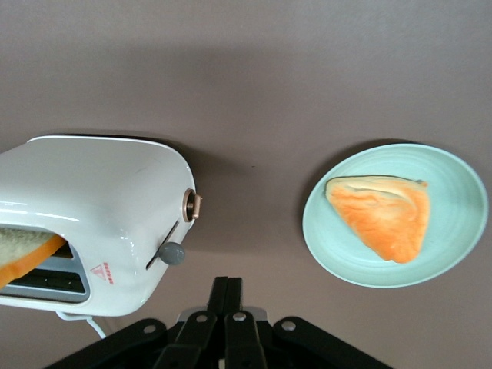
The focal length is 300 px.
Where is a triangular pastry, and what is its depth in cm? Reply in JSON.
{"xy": [385, 207], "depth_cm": 32.0}
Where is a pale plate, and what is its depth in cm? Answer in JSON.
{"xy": [457, 190], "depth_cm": 33.2}
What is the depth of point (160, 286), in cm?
48.3
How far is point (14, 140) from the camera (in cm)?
39.1
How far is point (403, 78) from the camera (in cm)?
29.8
